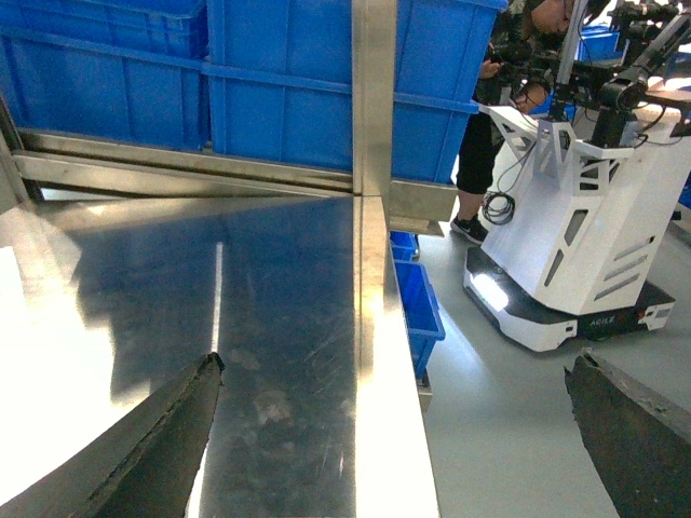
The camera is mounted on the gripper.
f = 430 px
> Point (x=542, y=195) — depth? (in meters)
Roughly 1.526 m from the viewpoint.
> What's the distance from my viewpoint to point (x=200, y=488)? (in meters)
0.295 m, roughly.
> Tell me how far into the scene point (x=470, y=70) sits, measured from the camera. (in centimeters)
Roughly 72.7 cm from the viewpoint.
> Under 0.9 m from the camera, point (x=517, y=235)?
no
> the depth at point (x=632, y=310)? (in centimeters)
157.6 cm, roughly.
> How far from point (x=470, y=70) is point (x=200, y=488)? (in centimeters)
71.6 cm or so.
